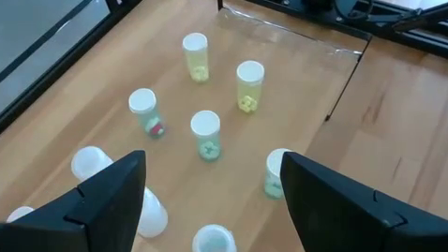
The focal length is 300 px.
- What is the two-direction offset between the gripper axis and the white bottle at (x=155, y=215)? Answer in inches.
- To line the gripper up with the white bottle at (x=155, y=215) in its own frame, it should move 1.5 inches to the left and 4.5 inches down.
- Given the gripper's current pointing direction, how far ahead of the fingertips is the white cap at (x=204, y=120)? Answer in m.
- The remaining forward travel before the fingers are even with the white cap at (x=204, y=120) is 0.161 meters.
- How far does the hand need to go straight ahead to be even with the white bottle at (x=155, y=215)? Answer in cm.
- The fingertips would come level with the white bottle at (x=155, y=215) after a forward move of 12.0 centimeters.
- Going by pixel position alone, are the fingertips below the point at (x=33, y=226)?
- No.
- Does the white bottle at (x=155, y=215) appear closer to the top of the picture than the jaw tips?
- No.
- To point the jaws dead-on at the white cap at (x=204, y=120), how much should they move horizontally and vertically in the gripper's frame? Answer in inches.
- The in-plane displacement from the gripper axis to the white cap at (x=204, y=120) amounts to 0.3 inches to the right and 1.6 inches down.
